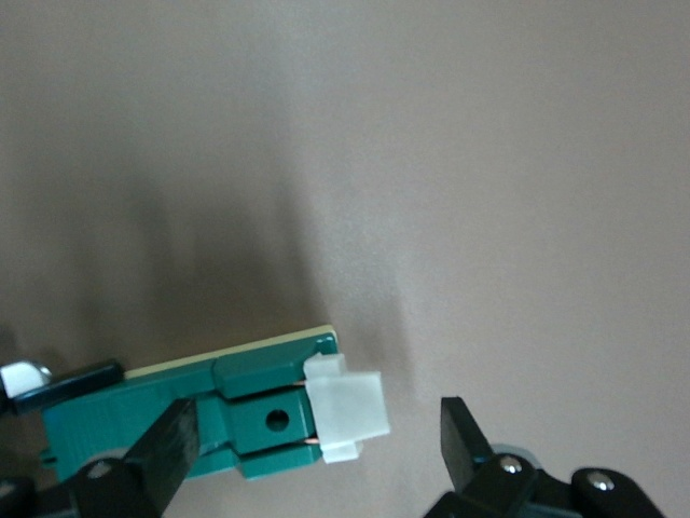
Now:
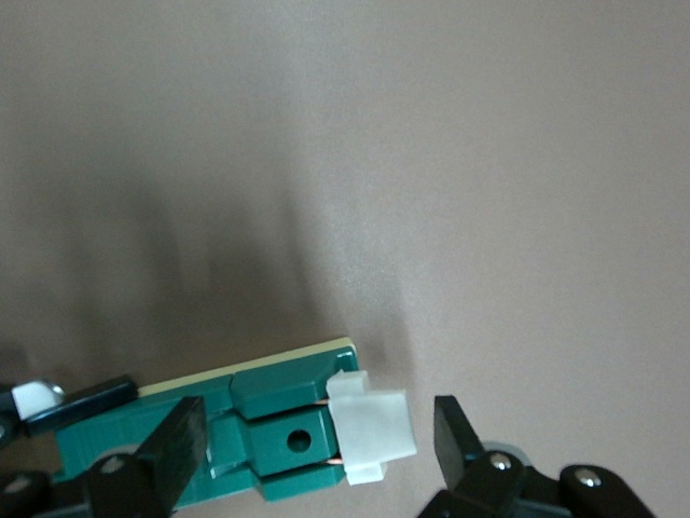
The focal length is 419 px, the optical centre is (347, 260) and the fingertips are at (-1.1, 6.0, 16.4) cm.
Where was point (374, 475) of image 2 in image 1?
[349, 453]
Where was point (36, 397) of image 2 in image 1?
[23, 377]
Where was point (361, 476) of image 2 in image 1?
[337, 454]
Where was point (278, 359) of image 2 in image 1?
[261, 345]
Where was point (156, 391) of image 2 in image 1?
[142, 374]
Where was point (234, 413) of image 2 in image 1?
[216, 394]
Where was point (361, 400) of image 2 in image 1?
[337, 381]
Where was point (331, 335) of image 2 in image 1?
[314, 322]
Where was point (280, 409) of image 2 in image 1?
[260, 389]
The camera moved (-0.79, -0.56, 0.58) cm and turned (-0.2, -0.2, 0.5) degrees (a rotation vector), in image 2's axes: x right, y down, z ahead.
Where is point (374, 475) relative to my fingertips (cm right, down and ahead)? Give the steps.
In image 1: (349, 453)
Lens distortion: small
Without the rotation = (349, 453) rotated by (0.2, 0.2, -0.5) degrees = (352, 451)
Disparity in y = 451 − 475 = -24 px
Pixels from centre = 451 − 260 = 191 px
Depth = (focal length × move down − pixels from centre × move ahead) ÷ disparity = (419 × (-0.56) − 191 × 0.58) ÷ (-24) = (-234.64 − 110.78) ÷ (-24) = -345.42 ÷ (-24) = 14.4 cm
Right of the camera = (x − centre x) × depth ÷ focal length = (374 − 347) × 14.4 ÷ 419 = 0.9 cm
Down from the camera = (y − centre y) × depth ÷ focal length = (475 − 260) × 14.4 ÷ 419 = 7.4 cm
Offset = (right, down, depth) − fingertips = (0.9, 7.4, 14.4) − (-1.1, 6.0, 16.4) = (2.0, 1.4, -2.0) cm
Between the fingers? maybe
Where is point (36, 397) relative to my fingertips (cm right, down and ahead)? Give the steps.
In image 1: (23, 377)
Lens distortion: small
Without the rotation = (23, 377) rotated by (0.2, 0.2, -0.5) degrees = (27, 378)
Disparity in y = 378 − 397 = -19 px
Pixels from centre = 378 − 260 = 118 px
Depth = (focal length × move down − pixels from centre × move ahead) ÷ disparity = (419 × (-0.56) − 118 × 0.58) ÷ (-19) = (-234.64 − 68.44) ÷ (-19) = -303.08 ÷ (-19) = 16.0 cm
Right of the camera ≈ -12.1 cm
Down from the camera ≈ 5.3 cm
Offset = (right, down, depth) − fingertips = (-12.1, 5.3, 16.0) − (-1.1, 6.0, 16.4) = (-11.0, -0.7, -0.4) cm
Between the fingers? no
